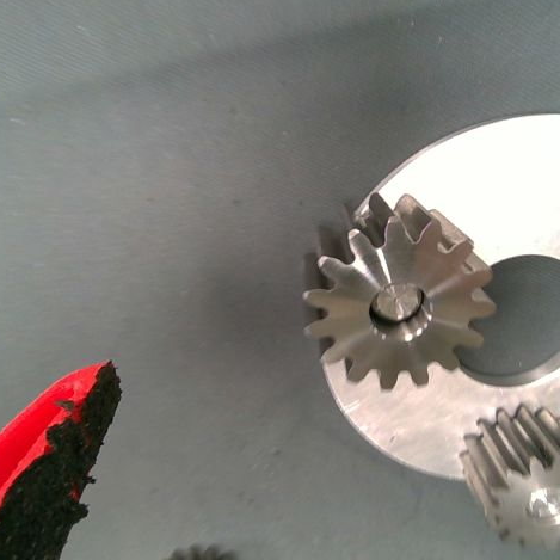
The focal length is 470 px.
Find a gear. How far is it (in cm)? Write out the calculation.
Pixel: (400, 303)
Edges: (349, 361), (459, 230)
Span in pixels = √((459 - 349)² + (361 - 230)²) = 171 px
Actual span ≈ 4.8 cm
Distance = focal length × actual span / span in pixels = 470 × 4.8 / 171 = 13.2 cm
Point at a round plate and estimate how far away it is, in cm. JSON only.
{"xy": [529, 184], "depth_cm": 14.9}
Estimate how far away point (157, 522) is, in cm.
20.4
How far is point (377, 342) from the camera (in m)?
0.132
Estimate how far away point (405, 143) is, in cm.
14.9
